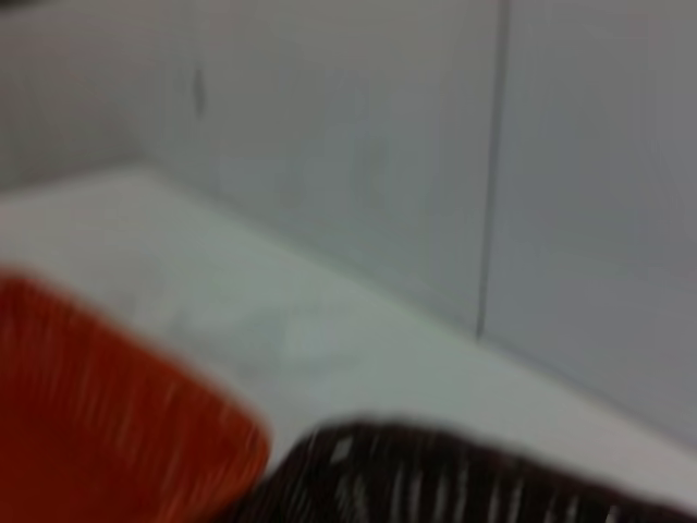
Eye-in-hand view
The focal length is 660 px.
**Distance between the surface at (161, 384) and the orange basket seen at (99, 414) please
(Unit: millimeters) Answer in a sentence.**
The vector from the surface at (161, 384) to the orange basket seen at (99, 414) has a length of 69 mm.

**Need depth of the surface at (411, 320) from the camera. (Unit: millimeters) Answer in a sentence.**
The distance between the lens and the surface at (411, 320) is 592 mm.

**From the camera's viewpoint, is the surface at (182, 205) closer in than the orange basket seen at (99, 414)? Reply YES or NO.**
NO

**What's the z-distance of the surface at (528, 211) from the camera? (Unit: millimeters) Answer in a sentence.**
Relative to the camera, the surface at (528, 211) sits at a depth of 480 mm.

**How far is the surface at (655, 473) away from the surface at (293, 43)? (Unit: millimeters) Answer in a sentence.**
From the surface at (655, 473) to the surface at (293, 43) it is 446 mm.

**Checking: how far is the surface at (545, 31) from the surface at (182, 205)? (Unit: millimeters) Answer in a sentence.**
A straight line from the surface at (545, 31) to the surface at (182, 205) would be 538 mm long.

